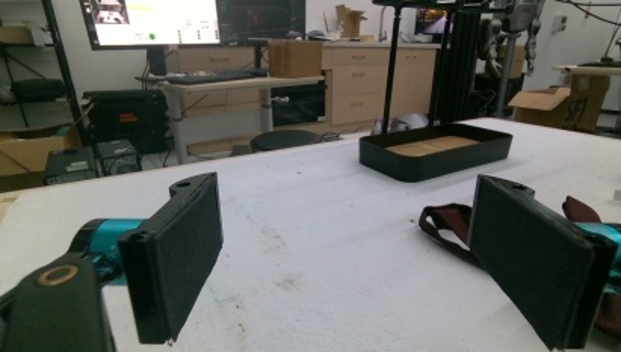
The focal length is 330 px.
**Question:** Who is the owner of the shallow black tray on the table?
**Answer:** The photo cannot show that.

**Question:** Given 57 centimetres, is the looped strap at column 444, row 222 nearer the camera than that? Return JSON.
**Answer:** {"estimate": true}

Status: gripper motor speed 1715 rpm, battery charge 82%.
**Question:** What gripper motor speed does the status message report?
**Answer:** The reported gripper motor speed is 1715 rpm.

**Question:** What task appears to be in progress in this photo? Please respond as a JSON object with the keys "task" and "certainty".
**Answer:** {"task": "manipulating items on a white tabletop with a gripper, possibly the dark red strap or the black tray", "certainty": "low"}

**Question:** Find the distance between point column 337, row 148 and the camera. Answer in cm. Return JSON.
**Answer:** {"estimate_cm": 48.3}

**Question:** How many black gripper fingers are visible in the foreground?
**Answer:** There are two black gripper fingers visible in the foreground.

